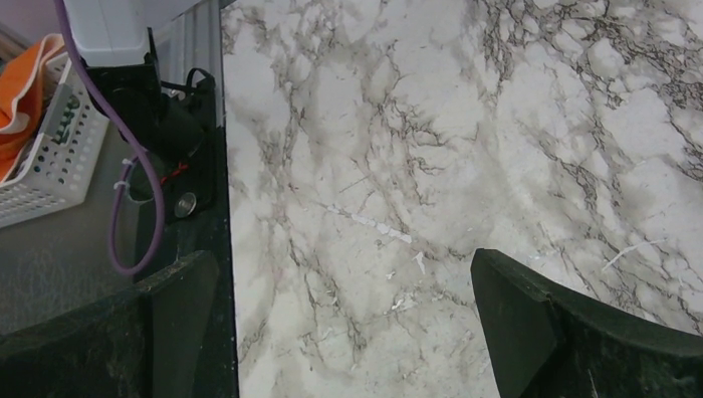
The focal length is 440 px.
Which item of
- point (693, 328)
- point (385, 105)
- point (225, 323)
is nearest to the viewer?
point (693, 328)

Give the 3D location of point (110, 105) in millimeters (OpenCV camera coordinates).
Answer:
(-227, -89, 417)

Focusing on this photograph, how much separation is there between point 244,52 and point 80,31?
22.5 cm

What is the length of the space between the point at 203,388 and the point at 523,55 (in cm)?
39.6

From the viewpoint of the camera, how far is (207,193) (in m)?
0.469

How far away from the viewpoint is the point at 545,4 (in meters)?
0.384

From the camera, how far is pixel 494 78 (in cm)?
37.4

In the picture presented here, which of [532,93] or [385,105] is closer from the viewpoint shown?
[532,93]

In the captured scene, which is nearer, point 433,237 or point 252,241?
point 433,237

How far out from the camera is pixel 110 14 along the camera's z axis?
1.205 ft

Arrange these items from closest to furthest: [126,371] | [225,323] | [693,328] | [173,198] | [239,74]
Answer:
[126,371] < [693,328] < [225,323] < [173,198] < [239,74]

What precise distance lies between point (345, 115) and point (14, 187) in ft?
1.387

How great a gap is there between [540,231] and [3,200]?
2.087 ft

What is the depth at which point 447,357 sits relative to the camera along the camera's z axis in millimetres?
292

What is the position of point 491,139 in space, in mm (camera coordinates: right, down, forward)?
(114, -48, 350)

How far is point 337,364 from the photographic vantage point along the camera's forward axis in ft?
1.069

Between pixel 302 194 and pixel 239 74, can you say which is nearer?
pixel 302 194

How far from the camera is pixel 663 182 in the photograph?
0.278m

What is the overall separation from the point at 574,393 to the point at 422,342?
235 mm

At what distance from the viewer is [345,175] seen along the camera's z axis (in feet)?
1.321

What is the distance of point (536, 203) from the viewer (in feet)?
1.017

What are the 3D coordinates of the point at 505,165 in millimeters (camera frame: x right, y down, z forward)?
(120, -26, 335)

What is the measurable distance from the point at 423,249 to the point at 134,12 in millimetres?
314
